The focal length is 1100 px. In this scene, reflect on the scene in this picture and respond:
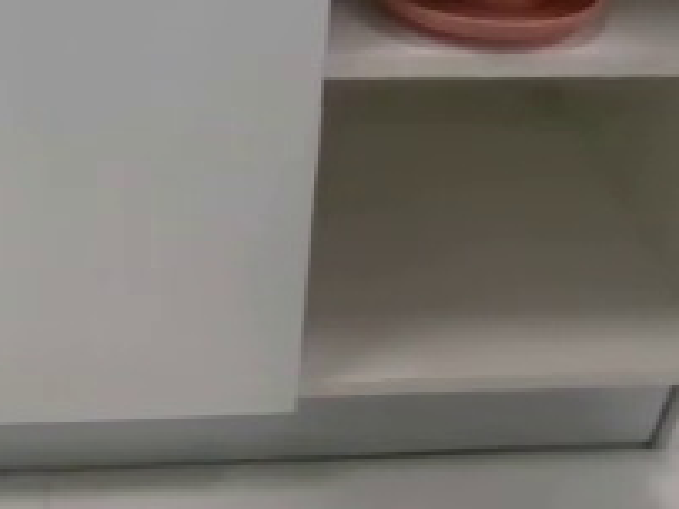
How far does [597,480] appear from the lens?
39.43 inches

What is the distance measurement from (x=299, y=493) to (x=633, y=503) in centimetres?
30.0

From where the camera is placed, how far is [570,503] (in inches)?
38.42

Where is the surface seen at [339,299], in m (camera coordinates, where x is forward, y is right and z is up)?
(0.991, 0.000, -0.042)

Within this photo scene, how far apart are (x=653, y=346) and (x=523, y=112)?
1.099ft

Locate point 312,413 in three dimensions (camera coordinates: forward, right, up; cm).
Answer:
(96.3, -2.3, -14.1)

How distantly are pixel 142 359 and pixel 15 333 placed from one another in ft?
0.322

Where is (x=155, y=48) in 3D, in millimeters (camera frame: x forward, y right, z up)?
(708, -116, 127)

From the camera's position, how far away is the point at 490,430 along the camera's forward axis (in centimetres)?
100.9

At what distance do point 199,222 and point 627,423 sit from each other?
0.478 meters

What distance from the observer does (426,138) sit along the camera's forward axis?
1171 millimetres

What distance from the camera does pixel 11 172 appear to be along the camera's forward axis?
0.731 m

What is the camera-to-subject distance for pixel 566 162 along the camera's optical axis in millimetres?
1163

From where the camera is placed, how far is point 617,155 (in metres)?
1.124

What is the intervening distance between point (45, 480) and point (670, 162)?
627mm

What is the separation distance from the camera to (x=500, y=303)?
1006 mm

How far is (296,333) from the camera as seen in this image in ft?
2.801

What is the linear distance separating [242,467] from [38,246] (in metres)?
0.308
